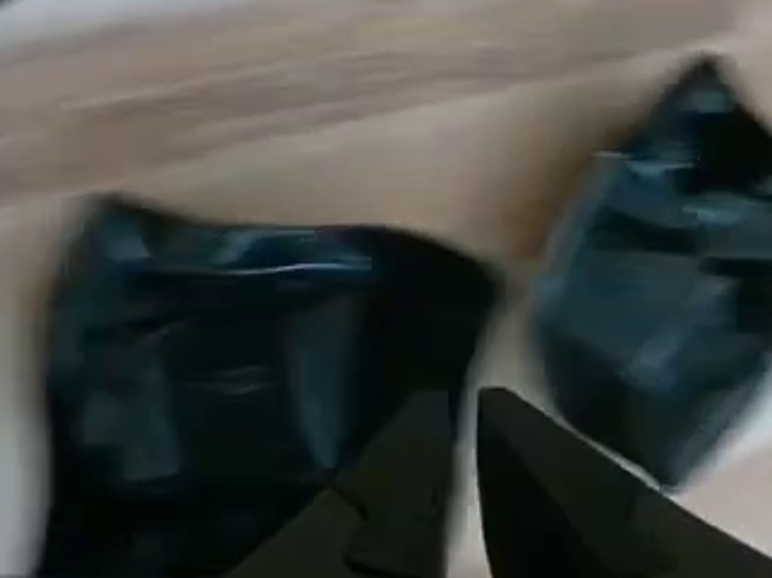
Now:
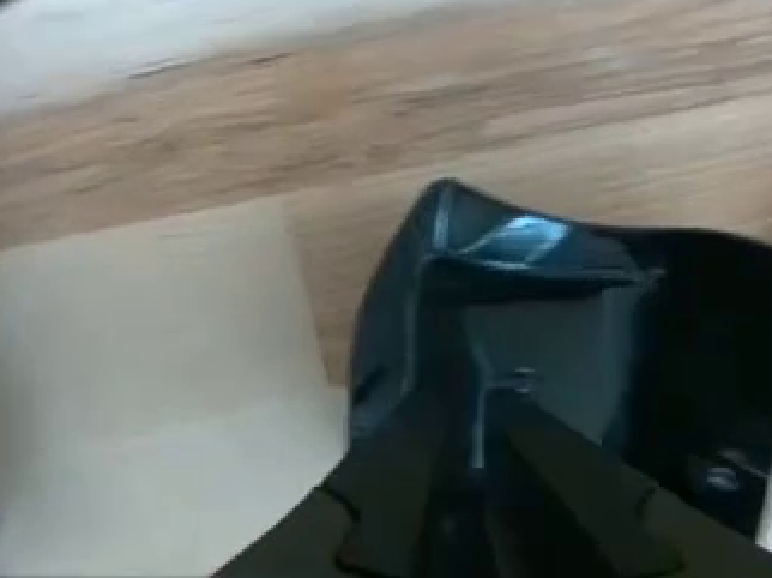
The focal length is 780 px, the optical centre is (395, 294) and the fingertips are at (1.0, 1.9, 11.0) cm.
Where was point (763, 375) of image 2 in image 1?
[443, 362]
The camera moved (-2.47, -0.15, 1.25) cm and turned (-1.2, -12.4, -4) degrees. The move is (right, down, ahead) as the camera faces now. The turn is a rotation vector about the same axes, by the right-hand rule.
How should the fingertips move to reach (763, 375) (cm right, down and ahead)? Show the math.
Match in image 1: (443, 362)
Lens distortion: small
Without the rotation = (443, 362) rotated by (1.2, 12.4, 4) degrees = (613, 357)
Shift in x = 613 - 763 = -150 px
Pixels from centre = 613 - 395 = 218 px
Depth = (focal length * move right - pixels from centre * move ahead) / shift = (780 * (-2.47) - 218 * 1.25) / (-150) = (-1926.6 - 272.5) / (-150) = -2199.1 / (-150) = 14.7 cm
Right of the camera = (x - centre x) * depth / focal length = (763 - 395) * 14.7 / 780 = 6.9 cm
Down from the camera = (y - centre y) * depth / focal length = (375 - 294) * 14.7 / 780 = 1.5 cm
Offset = (right, down, depth) - fingertips = (6.9, 1.5, 14.7) - (1.0, 1.9, 11.0) = (5.9, -0.4, 3.7) cm
Between the fingers? no
